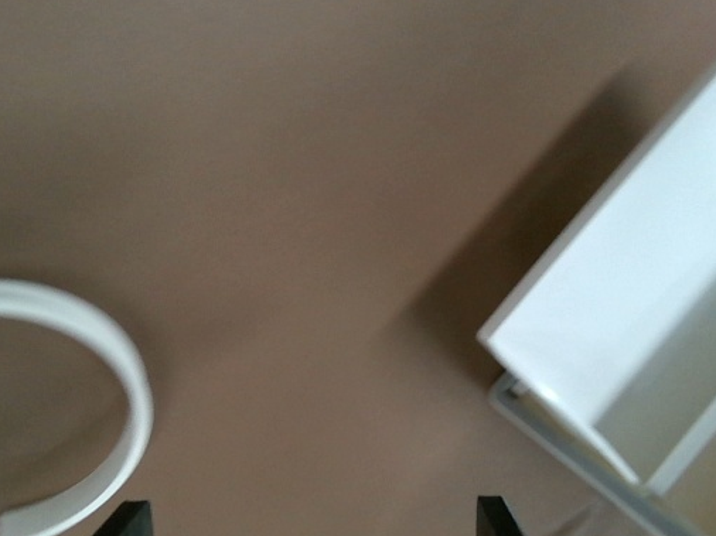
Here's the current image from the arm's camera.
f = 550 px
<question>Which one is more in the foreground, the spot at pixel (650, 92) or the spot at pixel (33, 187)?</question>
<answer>The spot at pixel (33, 187).</answer>
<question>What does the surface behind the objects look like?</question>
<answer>A plain, smooth brown surface</answer>
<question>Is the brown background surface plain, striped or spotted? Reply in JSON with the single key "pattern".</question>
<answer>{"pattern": "plain"}</answer>
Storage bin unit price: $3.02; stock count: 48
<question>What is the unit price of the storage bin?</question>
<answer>$3.02</answer>
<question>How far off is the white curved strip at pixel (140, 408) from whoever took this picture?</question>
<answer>13 inches.</answer>
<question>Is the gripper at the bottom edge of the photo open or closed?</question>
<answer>Open</answer>
